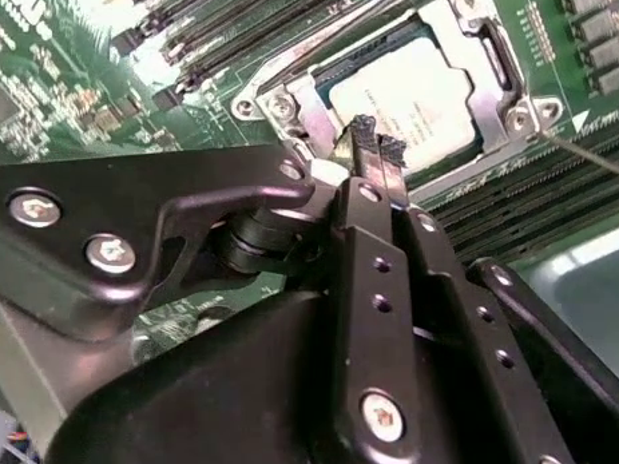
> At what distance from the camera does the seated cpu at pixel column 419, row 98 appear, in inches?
6.9 inches
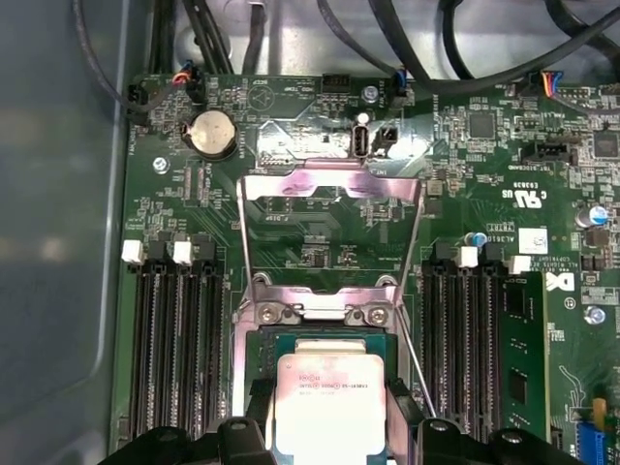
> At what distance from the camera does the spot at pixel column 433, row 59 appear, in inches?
7.6 inches
